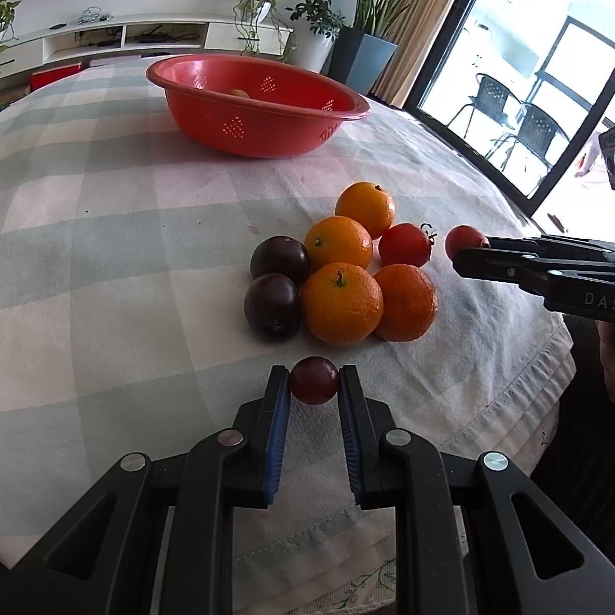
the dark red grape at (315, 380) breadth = 1.8 centimetres.
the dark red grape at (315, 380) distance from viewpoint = 11.2 centimetres.
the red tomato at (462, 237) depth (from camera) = 18.9 centimetres.
